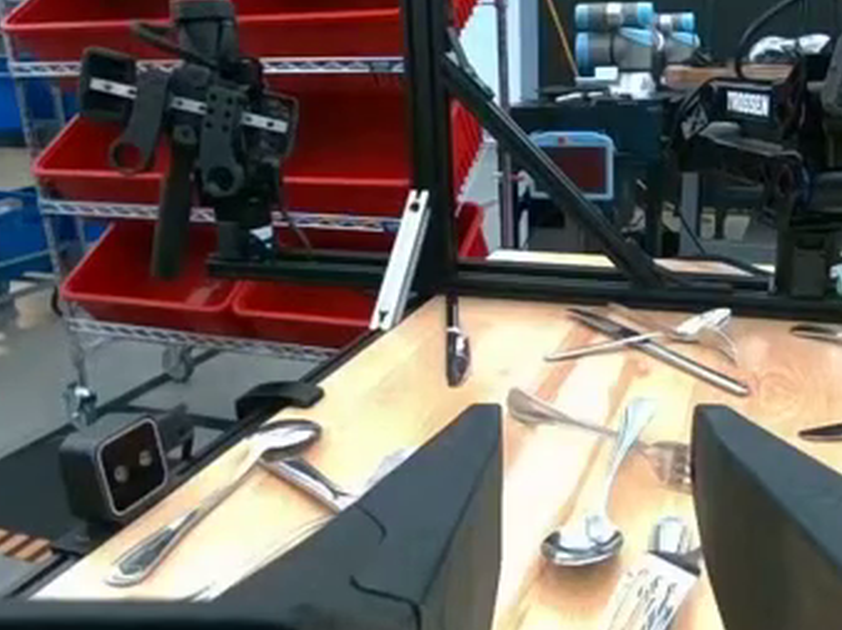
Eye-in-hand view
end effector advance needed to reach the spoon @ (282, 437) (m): 0.359
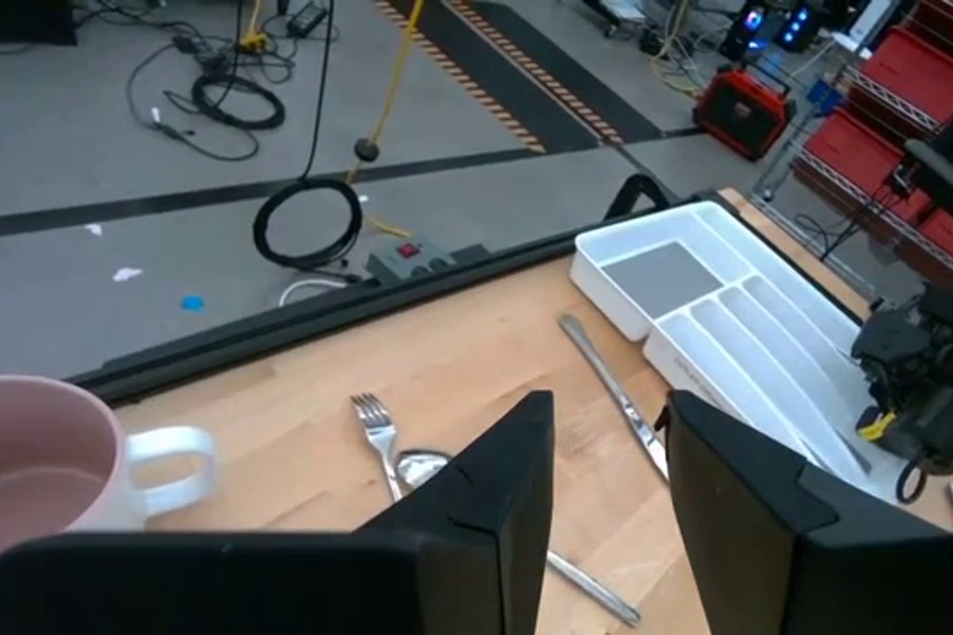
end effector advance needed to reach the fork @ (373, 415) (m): 0.271
